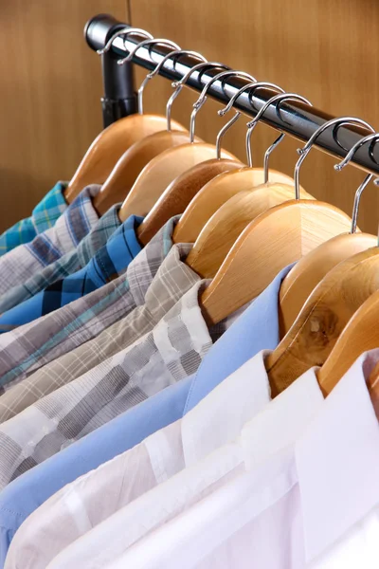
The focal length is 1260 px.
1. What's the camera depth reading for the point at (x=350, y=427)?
82.2 centimeters
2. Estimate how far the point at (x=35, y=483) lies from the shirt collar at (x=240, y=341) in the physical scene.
19.9 centimeters
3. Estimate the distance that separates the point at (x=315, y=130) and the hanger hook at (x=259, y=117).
7.9 centimeters
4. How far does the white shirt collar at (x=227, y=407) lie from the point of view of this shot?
95.9 centimeters
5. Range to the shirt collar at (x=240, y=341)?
102.4 centimeters
